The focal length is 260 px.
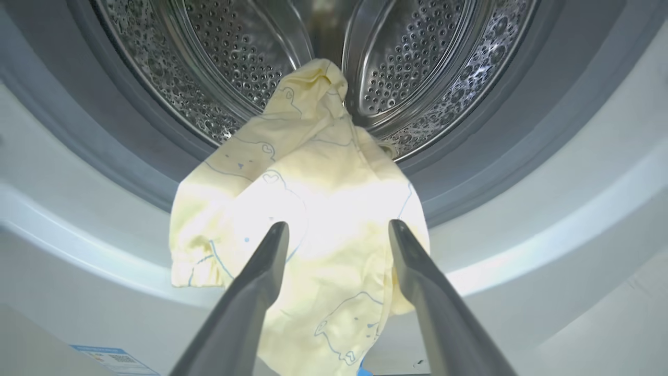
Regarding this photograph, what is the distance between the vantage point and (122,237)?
0.557 ft

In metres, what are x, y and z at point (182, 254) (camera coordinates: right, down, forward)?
(-0.091, 0.033, 0.151)

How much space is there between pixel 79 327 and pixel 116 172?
207mm

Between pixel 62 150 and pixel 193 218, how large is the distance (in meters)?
0.080

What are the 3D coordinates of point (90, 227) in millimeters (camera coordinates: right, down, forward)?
(-164, 18, 163)

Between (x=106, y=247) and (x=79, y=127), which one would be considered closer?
(x=79, y=127)

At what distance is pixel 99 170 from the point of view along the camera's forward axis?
5.50 inches

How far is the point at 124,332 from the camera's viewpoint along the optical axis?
0.771 ft

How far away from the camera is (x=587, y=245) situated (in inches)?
5.66

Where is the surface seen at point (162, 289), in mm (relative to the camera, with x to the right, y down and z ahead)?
(-130, 67, 189)

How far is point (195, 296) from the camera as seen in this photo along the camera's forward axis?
0.196 metres

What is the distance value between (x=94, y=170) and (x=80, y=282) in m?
0.105

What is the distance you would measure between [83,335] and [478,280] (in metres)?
0.367

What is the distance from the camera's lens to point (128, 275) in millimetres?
180

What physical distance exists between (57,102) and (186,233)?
0.090 m

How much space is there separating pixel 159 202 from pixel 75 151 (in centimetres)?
4.9

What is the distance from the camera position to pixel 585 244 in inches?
5.68

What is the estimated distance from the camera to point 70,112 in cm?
12.2

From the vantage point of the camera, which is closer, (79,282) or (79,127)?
(79,127)

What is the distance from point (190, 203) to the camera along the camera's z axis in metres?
0.147
